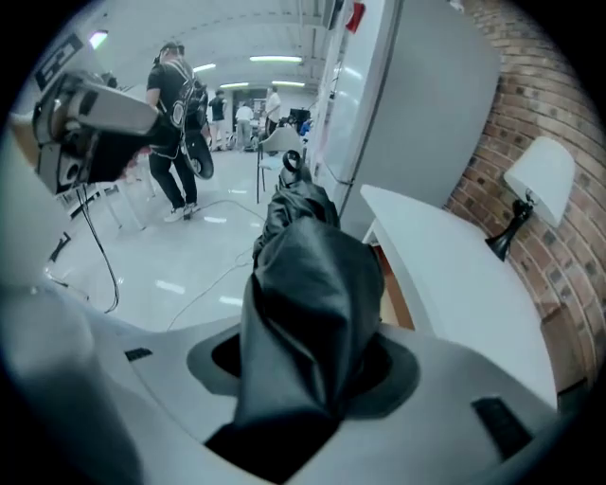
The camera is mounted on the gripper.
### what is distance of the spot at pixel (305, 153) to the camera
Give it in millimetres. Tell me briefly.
Estimated at 1433 millimeters.

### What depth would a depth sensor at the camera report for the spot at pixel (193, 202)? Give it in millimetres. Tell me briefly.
Roughly 1259 millimeters from the viewpoint.

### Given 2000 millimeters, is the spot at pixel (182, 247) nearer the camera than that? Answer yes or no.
yes

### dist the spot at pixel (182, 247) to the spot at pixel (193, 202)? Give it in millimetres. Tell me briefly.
Estimated: 580 millimeters.

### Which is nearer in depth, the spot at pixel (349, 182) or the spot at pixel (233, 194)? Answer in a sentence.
The spot at pixel (349, 182) is the nearer one.

